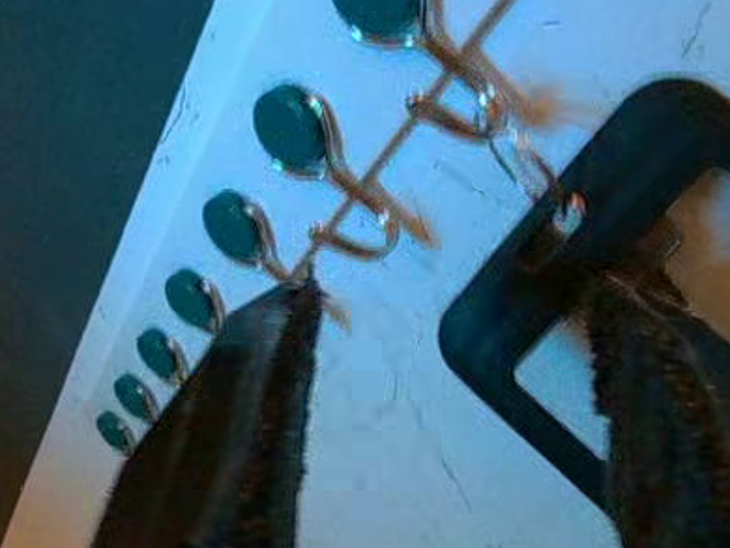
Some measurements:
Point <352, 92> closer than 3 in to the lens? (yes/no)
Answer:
No.
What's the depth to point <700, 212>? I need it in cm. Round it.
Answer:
12 cm.
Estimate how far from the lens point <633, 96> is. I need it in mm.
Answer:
112 mm.
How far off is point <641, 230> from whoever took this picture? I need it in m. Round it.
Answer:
0.12 m.
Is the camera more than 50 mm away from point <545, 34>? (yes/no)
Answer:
Yes.
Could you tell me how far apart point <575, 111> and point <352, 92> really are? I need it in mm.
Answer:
47 mm.
